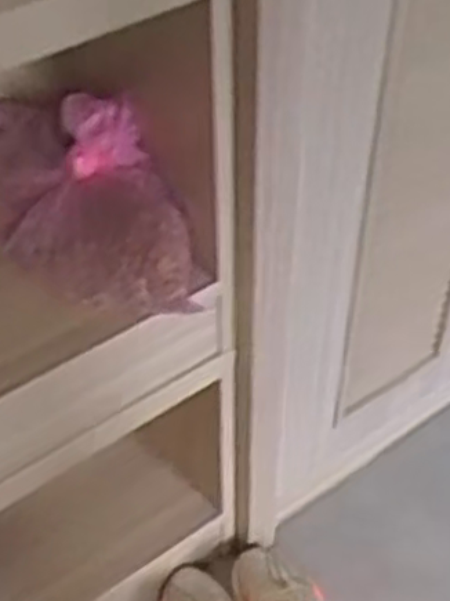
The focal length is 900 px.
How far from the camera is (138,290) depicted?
83.5cm

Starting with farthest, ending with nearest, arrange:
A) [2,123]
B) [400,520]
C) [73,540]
[400,520] → [73,540] → [2,123]

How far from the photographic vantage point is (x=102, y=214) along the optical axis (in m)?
0.872

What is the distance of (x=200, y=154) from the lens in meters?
0.872

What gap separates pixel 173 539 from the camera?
123.4 cm

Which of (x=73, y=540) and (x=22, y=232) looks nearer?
(x=22, y=232)

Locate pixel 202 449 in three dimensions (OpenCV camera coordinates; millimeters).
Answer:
(-29, 189, 1134)

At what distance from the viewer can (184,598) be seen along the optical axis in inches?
46.17

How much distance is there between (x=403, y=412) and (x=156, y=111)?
2.236ft

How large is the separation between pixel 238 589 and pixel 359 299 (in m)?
0.444

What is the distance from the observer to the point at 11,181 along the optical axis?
2.964ft

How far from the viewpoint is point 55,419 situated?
0.872 m

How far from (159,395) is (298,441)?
0.929 ft

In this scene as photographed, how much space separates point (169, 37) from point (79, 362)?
29.4 cm

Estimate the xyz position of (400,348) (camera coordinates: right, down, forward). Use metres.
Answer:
(0.239, 0.066, 1.214)

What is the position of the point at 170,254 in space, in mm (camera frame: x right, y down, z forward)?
(-51, -42, 859)

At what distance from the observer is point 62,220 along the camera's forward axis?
866 mm

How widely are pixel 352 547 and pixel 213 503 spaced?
0.712ft

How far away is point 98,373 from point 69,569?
41.2cm

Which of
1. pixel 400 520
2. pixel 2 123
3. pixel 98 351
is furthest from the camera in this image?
pixel 400 520

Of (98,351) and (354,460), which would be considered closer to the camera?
(98,351)

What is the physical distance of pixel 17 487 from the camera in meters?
0.898
